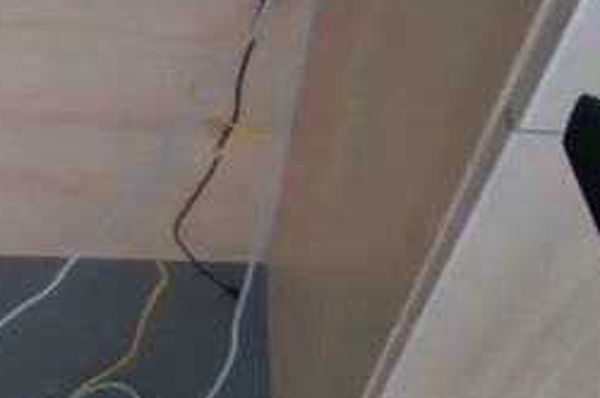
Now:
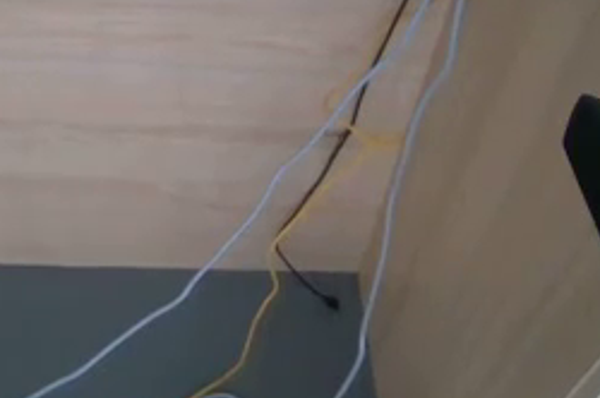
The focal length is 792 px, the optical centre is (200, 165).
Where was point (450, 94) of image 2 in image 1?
[312, 82]
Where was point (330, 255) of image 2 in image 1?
[224, 245]
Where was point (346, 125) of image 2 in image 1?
[229, 114]
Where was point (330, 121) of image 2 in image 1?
[199, 108]
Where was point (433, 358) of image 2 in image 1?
[299, 347]
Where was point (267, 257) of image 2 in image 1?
[159, 247]
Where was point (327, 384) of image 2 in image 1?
[219, 375]
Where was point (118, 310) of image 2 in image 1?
[16, 298]
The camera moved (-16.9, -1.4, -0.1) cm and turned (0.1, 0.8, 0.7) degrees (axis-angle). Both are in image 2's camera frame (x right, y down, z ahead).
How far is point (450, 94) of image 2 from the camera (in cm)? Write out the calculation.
In image 1: (312, 82)
Lens distortion: small
With the camera's turn undone = (312, 82) rotated by (-0.1, -0.8, -0.7) degrees = (300, 82)
Disparity in x = 300 - 450 = -150 px
Pixels from centre = 300 - 200 = 100 px
Depth = (focal length × move right - pixels from centre × move ahead) / disparity = (792 × (-16.9) - 100 × (-0.1)) / (-150) = (-13384.8 - (-10)) / (-150) = -13374.8 / (-150) = 89.2 cm
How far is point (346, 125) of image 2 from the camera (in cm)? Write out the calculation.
In image 1: (229, 114)
Lens distortion: small
With the camera's turn undone = (229, 114) rotated by (-0.1, -0.8, -0.7) degrees = (217, 115)
Disparity in x = 217 - 346 = -129 px
Pixels from centre = 217 - 200 = 17 px
Depth = (focal length × move right - pixels from centre × move ahead) / disparity = (792 × (-16.9) - 17 × (-0.1)) / (-129) = (-13384.8 - (-1.7)) / (-129) = -13383.1 / (-129) = 103.7 cm
